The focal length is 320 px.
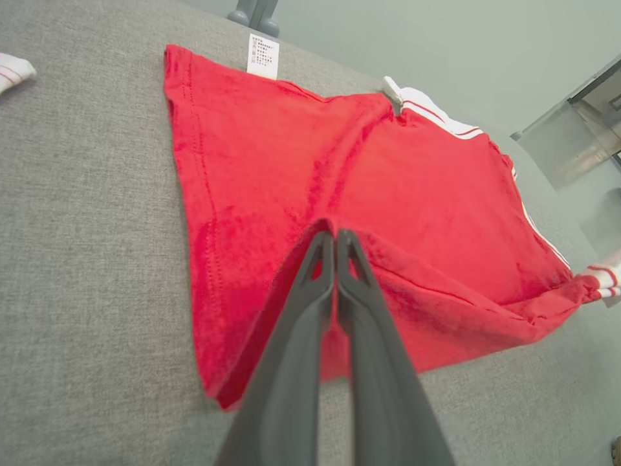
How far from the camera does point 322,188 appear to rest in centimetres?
23.6

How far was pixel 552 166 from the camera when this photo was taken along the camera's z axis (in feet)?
6.693

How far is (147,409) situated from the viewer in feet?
0.447

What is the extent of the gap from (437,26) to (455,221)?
0.604m

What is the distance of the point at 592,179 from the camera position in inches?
92.77

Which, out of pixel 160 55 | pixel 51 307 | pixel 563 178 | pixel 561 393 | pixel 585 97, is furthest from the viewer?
pixel 585 97

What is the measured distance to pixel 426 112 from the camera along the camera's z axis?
374 millimetres

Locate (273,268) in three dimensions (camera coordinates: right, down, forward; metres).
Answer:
(-0.021, 0.021, 0.187)

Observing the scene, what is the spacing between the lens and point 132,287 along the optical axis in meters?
0.153

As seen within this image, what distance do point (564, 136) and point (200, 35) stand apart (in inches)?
134.22

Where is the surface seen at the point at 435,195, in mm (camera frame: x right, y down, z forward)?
(127, -39, 315)

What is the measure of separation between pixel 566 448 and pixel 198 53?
0.468 m

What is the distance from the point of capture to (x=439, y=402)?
0.206 metres

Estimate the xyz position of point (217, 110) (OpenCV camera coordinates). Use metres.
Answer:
(-0.067, -0.089, 0.228)

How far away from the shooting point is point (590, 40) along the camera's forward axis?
2.521ft

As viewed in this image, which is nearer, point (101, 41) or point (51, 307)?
point (51, 307)

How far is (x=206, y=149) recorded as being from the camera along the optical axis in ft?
0.678

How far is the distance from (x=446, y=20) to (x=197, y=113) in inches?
28.21

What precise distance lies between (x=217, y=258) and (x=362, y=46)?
0.706 metres

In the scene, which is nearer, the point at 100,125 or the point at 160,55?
the point at 100,125

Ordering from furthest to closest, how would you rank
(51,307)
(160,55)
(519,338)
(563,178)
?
(563,178), (160,55), (519,338), (51,307)

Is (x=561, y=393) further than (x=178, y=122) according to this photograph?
Yes

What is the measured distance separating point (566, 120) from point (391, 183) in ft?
12.874
